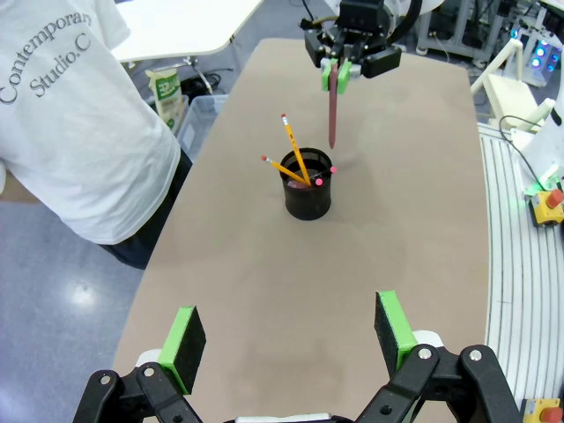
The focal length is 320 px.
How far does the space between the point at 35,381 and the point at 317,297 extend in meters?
1.931

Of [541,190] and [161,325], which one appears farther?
[541,190]

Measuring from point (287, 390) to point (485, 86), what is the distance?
1287 mm

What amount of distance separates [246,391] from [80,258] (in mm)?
1675

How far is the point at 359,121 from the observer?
66.1 cm

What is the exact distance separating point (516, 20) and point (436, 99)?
2.265m

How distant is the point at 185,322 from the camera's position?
0.410ft

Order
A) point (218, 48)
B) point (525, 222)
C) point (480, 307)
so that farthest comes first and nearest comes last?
1. point (218, 48)
2. point (525, 222)
3. point (480, 307)

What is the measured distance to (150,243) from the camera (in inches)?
30.94

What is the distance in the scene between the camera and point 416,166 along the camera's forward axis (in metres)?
0.595

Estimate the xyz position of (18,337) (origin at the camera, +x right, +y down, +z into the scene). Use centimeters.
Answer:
(-170.2, 77.0, 142.9)

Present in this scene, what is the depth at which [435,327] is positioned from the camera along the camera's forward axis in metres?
0.452

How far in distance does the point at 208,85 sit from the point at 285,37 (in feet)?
3.077

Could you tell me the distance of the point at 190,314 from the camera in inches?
5.09

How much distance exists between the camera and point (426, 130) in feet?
2.086

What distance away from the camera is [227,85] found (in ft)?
7.270

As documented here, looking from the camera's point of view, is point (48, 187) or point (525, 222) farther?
point (525, 222)

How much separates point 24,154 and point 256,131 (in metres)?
0.475

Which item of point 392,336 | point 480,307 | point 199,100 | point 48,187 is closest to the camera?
point 392,336

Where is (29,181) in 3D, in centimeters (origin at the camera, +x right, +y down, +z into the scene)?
(-49.9, -6.9, 48.3)

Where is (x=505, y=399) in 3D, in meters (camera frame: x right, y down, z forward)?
(0.063, 0.052, 0.065)

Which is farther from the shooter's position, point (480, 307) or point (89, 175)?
point (89, 175)

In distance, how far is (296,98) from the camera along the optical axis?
0.712m
